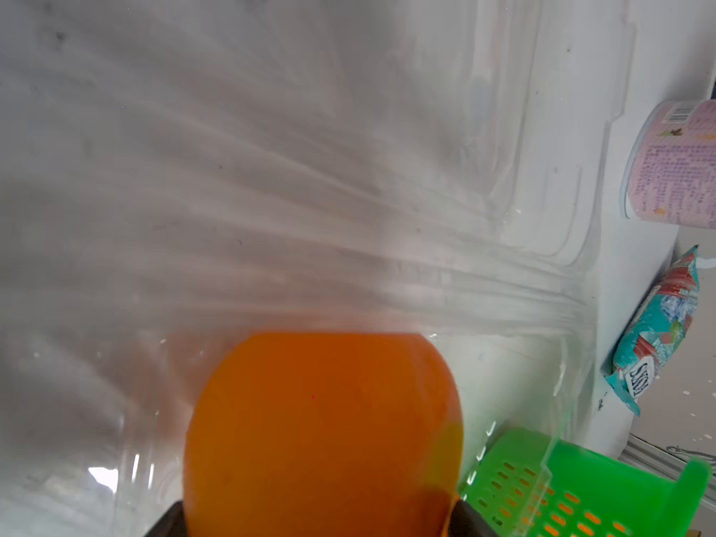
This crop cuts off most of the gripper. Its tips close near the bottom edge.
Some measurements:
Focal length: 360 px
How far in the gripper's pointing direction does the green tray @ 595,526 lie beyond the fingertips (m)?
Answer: 0.060 m
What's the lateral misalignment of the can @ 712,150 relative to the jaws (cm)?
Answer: right 23.4 cm
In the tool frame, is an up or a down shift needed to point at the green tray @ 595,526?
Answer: down
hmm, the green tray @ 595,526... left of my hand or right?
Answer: right
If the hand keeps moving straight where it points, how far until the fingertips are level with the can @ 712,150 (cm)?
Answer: 16.8 cm
